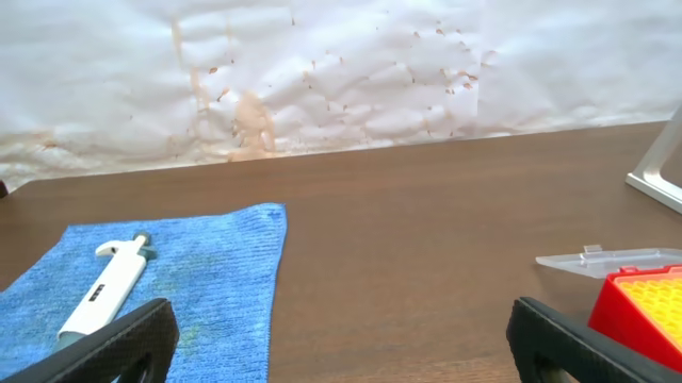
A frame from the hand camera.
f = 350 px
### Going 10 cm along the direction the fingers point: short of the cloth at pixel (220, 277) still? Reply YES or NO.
YES

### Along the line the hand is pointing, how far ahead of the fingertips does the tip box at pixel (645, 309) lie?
about 10.6 cm

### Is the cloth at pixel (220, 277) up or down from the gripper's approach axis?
down

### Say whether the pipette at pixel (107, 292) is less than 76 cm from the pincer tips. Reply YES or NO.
YES

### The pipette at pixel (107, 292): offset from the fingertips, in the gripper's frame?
22.4 cm to the left, 15.3 cm down, 16.1 cm forward

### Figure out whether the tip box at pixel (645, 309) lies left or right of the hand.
right

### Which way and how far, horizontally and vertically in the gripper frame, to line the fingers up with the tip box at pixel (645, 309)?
19.4 cm to the right, 9.1 cm down

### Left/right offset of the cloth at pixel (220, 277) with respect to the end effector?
13.2 cm to the left

